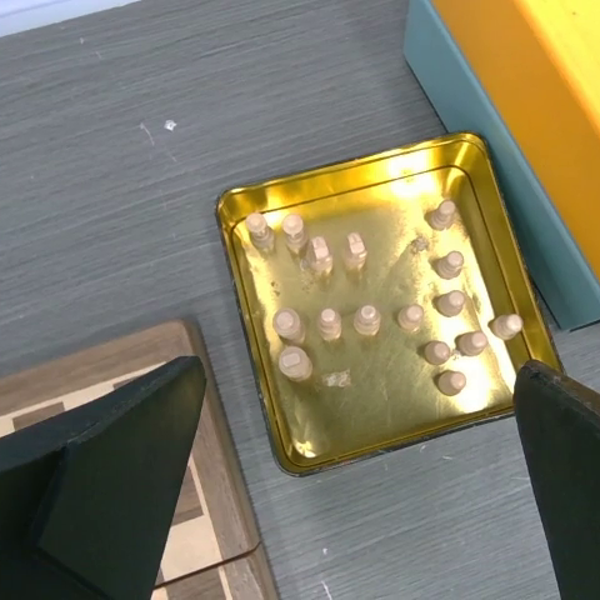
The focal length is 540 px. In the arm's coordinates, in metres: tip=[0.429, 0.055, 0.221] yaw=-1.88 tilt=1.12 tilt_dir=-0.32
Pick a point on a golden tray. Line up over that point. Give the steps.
Golden tray: pixel (369, 406)
Where the gripper would land: (354, 411)
Error right in the picture ~ 0.010 m
Error up in the picture ~ 0.003 m
Picture right, in the arm's axes = (cos(yaw), sin(yaw)) = (cos(-1.88), sin(-1.88)) = (-0.304, -0.953)
Picture up, in the arm's axes = (-sin(yaw), cos(yaw)) = (0.953, -0.304)
Move = error right * picture right + error up * picture up = 0.010 * (-0.304, -0.953) + 0.003 * (0.953, -0.304) = (0.000, -0.010) m
Target = tip + move = (0.429, 0.055) + (0.000, -0.010) = (0.429, 0.045) m
Distance to move = sqrt(0.000**2 + (-0.010)**2) = 0.010 m
Already lined up (within 0.02 m)? 0.010 < 0.02, so yes
